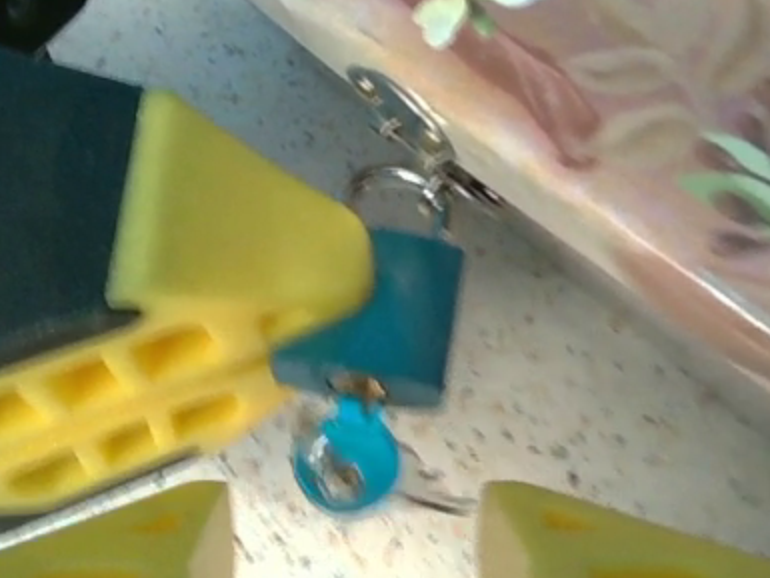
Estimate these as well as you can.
L/R offset to the blue padlock at (407, 313): Right by 0.7 cm.
distance from fingertips to the pink tin box at (703, 43): 6.7 cm.
the blue padlock at (407, 313) offset above or below gripper aim (wrist camera): Up by 1.2 cm.
